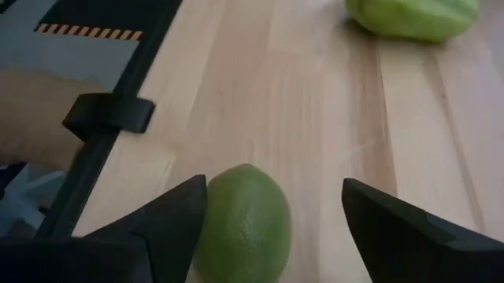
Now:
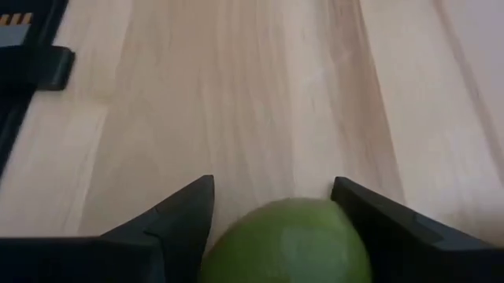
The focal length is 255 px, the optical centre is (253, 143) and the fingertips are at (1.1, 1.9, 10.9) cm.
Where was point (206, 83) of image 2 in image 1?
[257, 148]
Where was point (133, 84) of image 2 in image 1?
[198, 138]
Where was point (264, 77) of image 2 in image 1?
[303, 150]
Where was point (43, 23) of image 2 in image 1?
[129, 77]
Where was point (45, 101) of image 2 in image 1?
[128, 139]
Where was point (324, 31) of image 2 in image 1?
[354, 120]
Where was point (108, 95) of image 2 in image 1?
[177, 143]
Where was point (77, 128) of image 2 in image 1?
[151, 167]
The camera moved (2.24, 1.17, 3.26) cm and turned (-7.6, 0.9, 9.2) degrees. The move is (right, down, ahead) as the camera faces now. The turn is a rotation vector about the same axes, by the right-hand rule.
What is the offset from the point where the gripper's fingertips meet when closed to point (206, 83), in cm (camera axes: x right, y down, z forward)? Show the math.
Same point in image 1: (257, 148)
Lens distortion: small
Without the rotation = (257, 148) rotated by (7.6, -0.9, -9.2) degrees = (251, 114)
Parallax in x = 251 - 206 = 45 px
Pixels from centre = 251 - 253 = -2 px
Depth = (focal length * move right - pixels from centre * move ahead) / parallax = (255 * 2.24 - (-2) * 3.26) / 45 = (571.2 - (-6.52)) / 45 = 577.72 / 45 = 12.8 cm
Right of the camera = (x - centre x) * depth / focal length = (206 - 253) * 12.8 / 255 = -2.4 cm
Down from the camera = (y - centre y) * depth / focal length = (83 - 143) * 12.8 / 255 = -3.0 cm
Offset = (right, down, depth) - fingertips = (-2.4, -3.0, 12.8) - (1.1, 1.9, 10.9) = (-3.5, -4.9, 1.9) cm
Between the fingers? no
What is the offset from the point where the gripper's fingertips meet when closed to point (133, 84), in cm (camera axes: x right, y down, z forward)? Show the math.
Same point in image 1: (198, 138)
Lens distortion: small
Without the rotation = (198, 138) rotated by (7.6, -0.9, -9.2) degrees = (190, 113)
Parallax in x = 190 - 133 = 57 px
Pixels from centre = 190 - 253 = -63 px
Depth = (focal length * move right - pixels from centre * move ahead) / parallax = (255 * 2.24 - (-63) * 3.26) / 57 = (571.2 - (-205.38)) / 57 = 776.58 / 57 = 13.6 cm
Right of the camera = (x - centre x) * depth / focal length = (133 - 253) * 13.6 / 255 = -6.4 cm
Down from the camera = (y - centre y) * depth / focal length = (84 - 143) * 13.6 / 255 = -3.1 cm
Offset = (right, down, depth) - fingertips = (-6.4, -3.1, 13.6) - (1.1, 1.9, 10.9) = (-7.5, -5.0, 2.7) cm
Between the fingers? no
